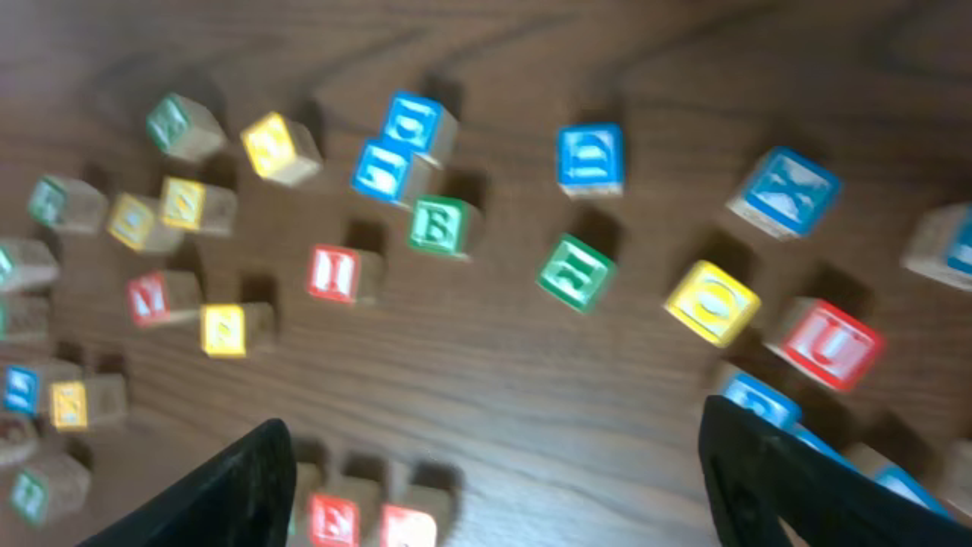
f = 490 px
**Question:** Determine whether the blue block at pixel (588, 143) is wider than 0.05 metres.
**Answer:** nope

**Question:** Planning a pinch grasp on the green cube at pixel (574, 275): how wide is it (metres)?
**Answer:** about 0.030 metres

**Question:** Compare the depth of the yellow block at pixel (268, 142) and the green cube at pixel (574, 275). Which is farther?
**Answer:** the yellow block

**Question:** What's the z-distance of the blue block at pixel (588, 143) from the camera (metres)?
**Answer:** about 0.250 metres

